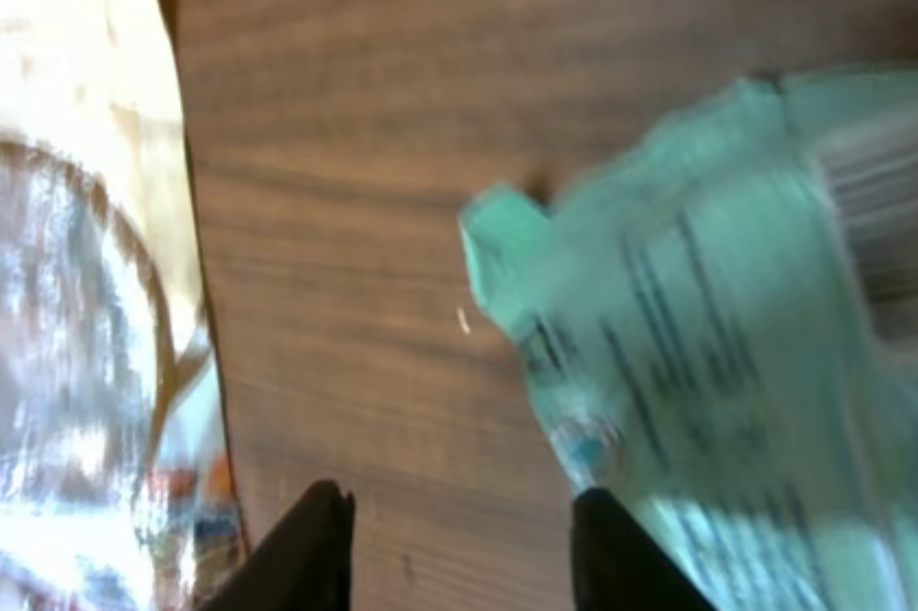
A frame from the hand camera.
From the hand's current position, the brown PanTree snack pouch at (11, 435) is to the left.
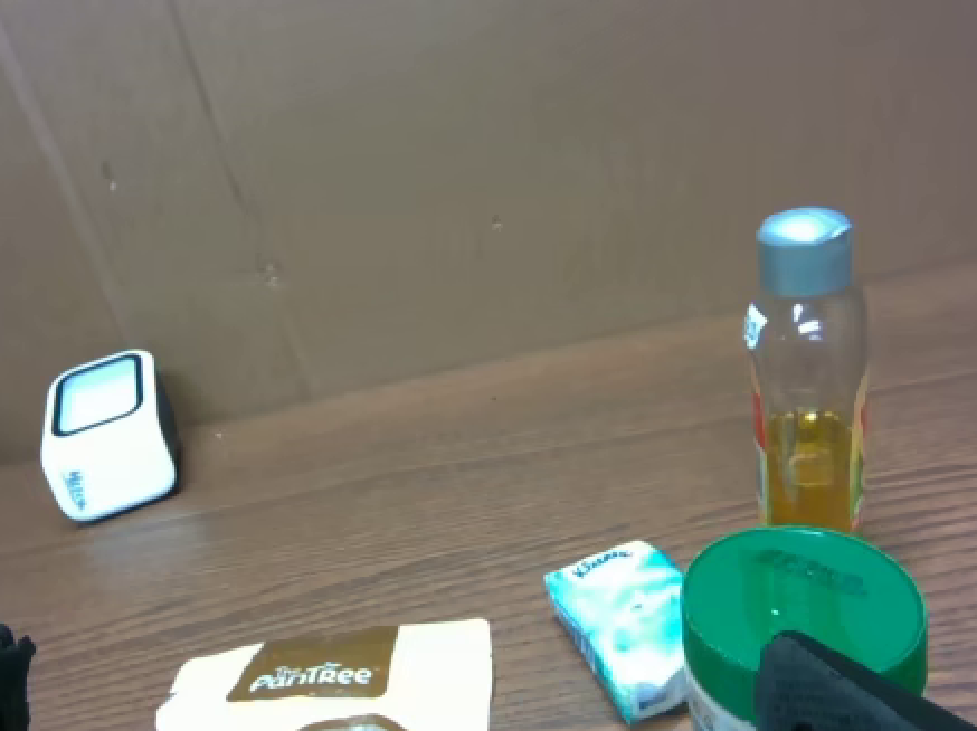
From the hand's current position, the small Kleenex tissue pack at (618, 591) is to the right.
